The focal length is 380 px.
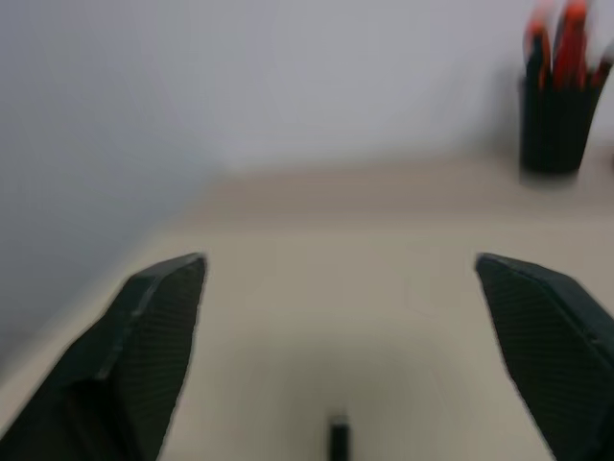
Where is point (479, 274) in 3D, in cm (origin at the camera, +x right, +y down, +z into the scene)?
(4.5, 1.1, 9.9)

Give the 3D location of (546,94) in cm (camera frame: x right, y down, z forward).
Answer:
(25.5, -14.7, 39.9)

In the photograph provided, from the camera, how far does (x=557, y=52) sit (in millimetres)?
380

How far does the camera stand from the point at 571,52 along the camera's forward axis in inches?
14.74

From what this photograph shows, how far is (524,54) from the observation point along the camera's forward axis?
43.8 cm

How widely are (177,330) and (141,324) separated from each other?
1.7 cm

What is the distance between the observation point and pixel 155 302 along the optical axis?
7.0 centimetres

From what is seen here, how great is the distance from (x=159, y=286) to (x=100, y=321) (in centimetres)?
1.2

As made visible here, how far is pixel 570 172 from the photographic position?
428 mm

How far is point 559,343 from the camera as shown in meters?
0.068

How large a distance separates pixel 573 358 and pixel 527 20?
52.8 cm

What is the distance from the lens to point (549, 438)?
72 millimetres

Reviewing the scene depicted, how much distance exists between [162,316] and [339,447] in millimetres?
166

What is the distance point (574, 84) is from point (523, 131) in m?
0.071

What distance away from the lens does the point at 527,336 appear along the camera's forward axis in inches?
3.09

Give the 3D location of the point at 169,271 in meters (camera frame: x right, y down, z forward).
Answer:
(-0.029, 0.008, 0.079)

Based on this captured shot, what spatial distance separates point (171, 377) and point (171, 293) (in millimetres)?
17

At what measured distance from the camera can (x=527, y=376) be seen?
3.10 inches
